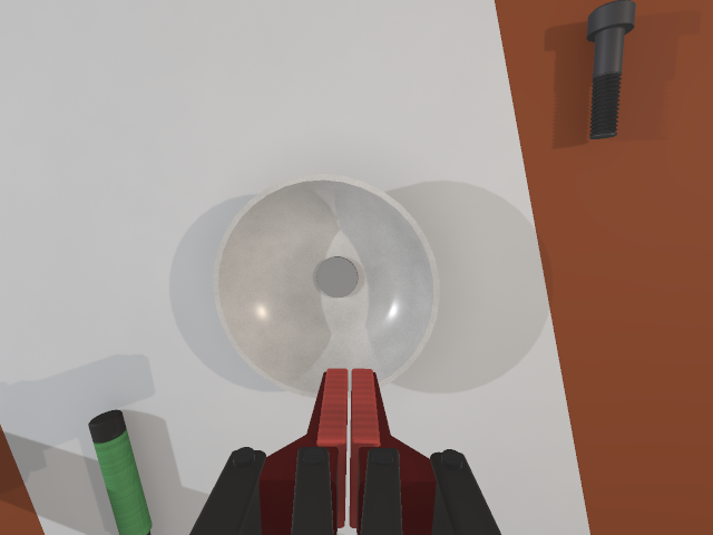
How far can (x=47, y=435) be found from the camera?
0.848 ft

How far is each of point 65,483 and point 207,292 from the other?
0.190 metres

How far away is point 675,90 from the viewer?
0.180m

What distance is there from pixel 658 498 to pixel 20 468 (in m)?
0.432

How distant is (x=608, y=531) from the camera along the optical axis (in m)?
0.221

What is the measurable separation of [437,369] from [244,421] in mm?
131

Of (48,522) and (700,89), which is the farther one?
(48,522)

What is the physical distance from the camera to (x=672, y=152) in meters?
0.184

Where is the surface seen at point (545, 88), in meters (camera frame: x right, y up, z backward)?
(0.098, 0.093, -0.186)

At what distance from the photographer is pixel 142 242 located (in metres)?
0.226

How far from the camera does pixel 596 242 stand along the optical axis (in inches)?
7.68

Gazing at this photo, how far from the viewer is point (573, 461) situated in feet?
0.709

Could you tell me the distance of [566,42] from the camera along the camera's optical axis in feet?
0.596

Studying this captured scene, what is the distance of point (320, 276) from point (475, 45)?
0.486ft

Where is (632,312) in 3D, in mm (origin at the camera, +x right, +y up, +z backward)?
(153, -25, -199)

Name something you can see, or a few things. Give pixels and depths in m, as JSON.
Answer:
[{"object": "coin", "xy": [337, 276], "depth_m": 0.209}, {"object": "marker", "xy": [120, 473], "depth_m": 0.237}, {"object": "bolt", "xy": [608, 62], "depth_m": 0.168}]

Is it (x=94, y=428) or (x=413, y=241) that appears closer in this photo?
(x=413, y=241)

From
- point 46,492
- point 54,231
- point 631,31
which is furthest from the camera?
point 46,492
